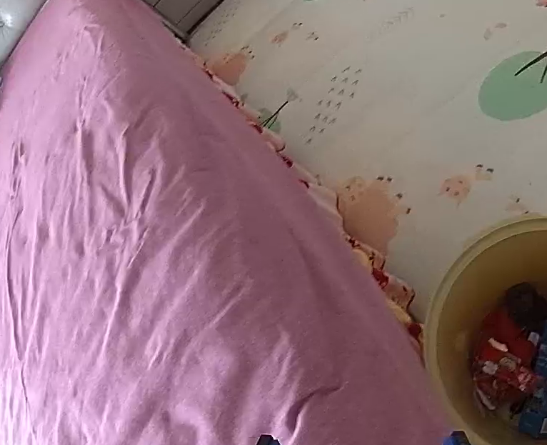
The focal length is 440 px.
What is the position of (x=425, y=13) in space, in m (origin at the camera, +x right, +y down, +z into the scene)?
(0.350, -0.564, 1.003)

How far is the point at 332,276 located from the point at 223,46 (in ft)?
4.160

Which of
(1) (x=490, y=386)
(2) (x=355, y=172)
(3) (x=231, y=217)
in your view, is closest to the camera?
(3) (x=231, y=217)

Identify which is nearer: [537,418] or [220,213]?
[220,213]

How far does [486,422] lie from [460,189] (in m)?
0.440

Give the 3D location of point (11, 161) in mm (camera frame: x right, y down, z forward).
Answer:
(-601, -175, 873)

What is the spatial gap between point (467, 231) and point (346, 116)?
16.25 inches

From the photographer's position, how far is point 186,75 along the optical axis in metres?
0.746

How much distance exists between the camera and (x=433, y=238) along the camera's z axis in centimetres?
77.9

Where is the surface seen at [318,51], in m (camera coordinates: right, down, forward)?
(0.102, -0.483, 1.158)

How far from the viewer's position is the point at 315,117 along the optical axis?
1.059 m

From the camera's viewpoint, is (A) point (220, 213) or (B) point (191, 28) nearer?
(A) point (220, 213)

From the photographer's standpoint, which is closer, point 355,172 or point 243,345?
point 243,345

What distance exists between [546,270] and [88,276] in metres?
0.586

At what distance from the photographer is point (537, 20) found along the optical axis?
0.814 meters

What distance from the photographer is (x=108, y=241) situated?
45.7 cm

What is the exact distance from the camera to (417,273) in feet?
2.527

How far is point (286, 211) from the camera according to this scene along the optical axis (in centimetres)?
46.7

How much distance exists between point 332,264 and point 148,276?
17.5 cm

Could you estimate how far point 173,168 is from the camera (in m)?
0.442

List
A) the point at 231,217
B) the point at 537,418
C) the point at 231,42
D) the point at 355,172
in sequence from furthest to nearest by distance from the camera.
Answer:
the point at 231,42
the point at 355,172
the point at 537,418
the point at 231,217

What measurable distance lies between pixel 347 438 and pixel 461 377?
1.347 ft

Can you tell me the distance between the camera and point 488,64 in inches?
33.26
